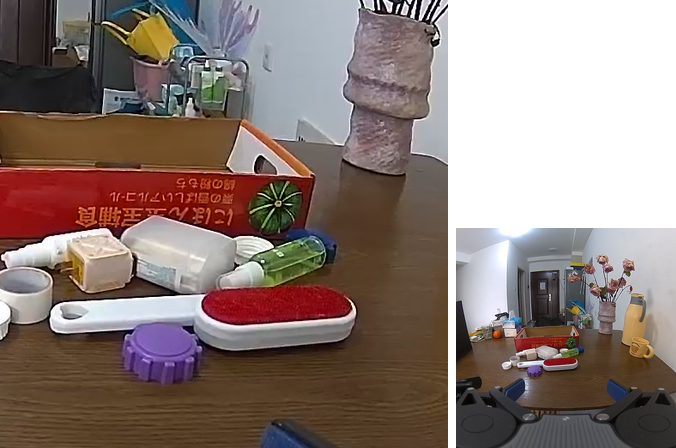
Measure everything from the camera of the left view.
**Compare the depth of the green spray bottle near (x=285, y=261) and the purple cap near (x=162, y=352). Which is farther?**
The green spray bottle.

**What's the camera depth reading for the white bottle near (x=178, y=253), in centimetres? No need to be exact.**
52 cm.

**Depth reading at the surface at (x=157, y=234), in centimetres? No need to be exact.**
54 cm.

